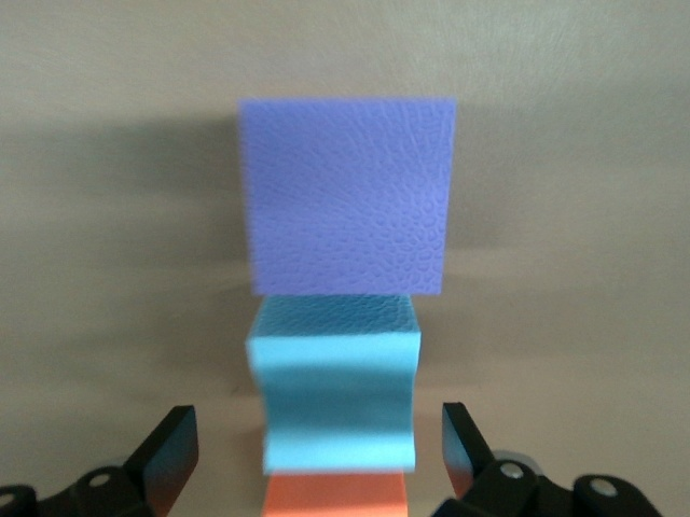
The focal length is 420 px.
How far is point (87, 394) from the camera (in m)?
0.226
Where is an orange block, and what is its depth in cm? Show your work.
Location: (300, 494)
Edge pixels: (266, 494), (405, 494)
Span in pixels = 405 - 266 = 139 px
True span ≈ 6.3 cm
Distance = focal length · true span / span in pixels = 420 · 6.3 / 139 = 19.0 cm
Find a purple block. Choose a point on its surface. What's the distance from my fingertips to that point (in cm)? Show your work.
Where the fingertips would meet: at (320, 412), depth ≈ 16.4 cm
Purple block: at (348, 177), depth ≈ 12.0 cm
Forward = object depth - fingertip depth = 12.0 - 16.4 = -4.4 cm
Right of the fingertips ≈ 1.1 cm
Down from the fingertips ≈ -8.4 cm
Straight-line distance = √(forward² + right² + down²) = √((-4.4)² + 1.1² + (-8.4)²) = 9.5 cm
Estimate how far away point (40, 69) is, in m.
0.167
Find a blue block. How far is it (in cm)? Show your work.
Location: (334, 360)
Edge pixels: (258, 384), (413, 384)
Span in pixels = 413 - 258 = 155 px
True span ≈ 5.4 cm
Distance = focal length · true span / span in pixels = 420 · 5.4 / 155 = 14.6 cm
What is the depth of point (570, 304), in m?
0.204
